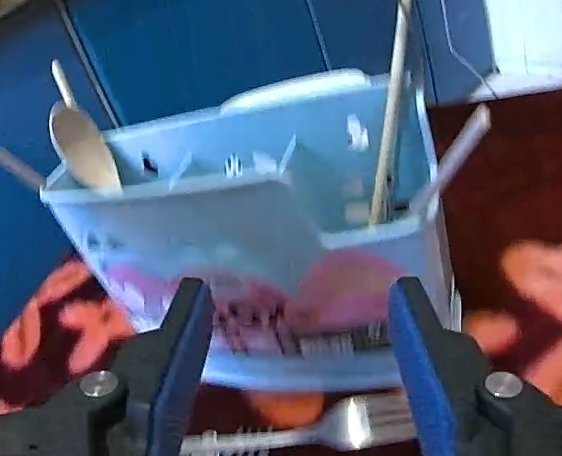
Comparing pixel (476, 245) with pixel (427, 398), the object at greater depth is pixel (476, 245).
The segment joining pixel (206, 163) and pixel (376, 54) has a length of 98 cm.
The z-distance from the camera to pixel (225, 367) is 28 cm.
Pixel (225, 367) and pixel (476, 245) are 17 cm apart.
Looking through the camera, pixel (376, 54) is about 113 cm away.
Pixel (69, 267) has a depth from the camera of 44 cm.
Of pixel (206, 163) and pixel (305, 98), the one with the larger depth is pixel (206, 163).
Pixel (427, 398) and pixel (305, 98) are 17 cm apart.
